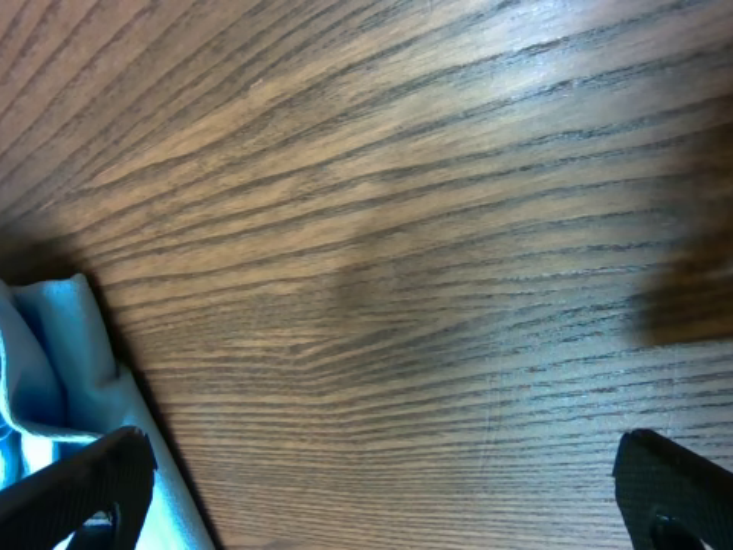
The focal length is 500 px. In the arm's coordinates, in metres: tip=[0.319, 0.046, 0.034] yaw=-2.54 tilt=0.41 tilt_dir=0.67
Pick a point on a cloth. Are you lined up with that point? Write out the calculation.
Cloth: at (16, 387)
Where the gripper would land: (451, 335)
Error right in the image: about -0.145 m
Error up in the image: about -0.039 m
Image right, in the arm's axes = (cos(yaw), sin(yaw)) = (cos(-2.54), sin(-2.54)) = (-0.824, -0.566)
Image up, in the arm's axes = (-sin(yaw), cos(yaw)) = (0.566, -0.824)
Move = error right * image right + error up * image up = -0.145 * (-0.824, -0.566) + (-0.039) * (0.566, -0.824) = (0.097, 0.114) m
Goal = tip + move = (0.319, 0.046) + (0.097, 0.114) = (0.416, 0.160) m
Distance to move = sqrt(0.097^2 + 0.114^2) = 0.150 m
Lined up (within 0.02 m)? 0.150 >= 0.02, so no
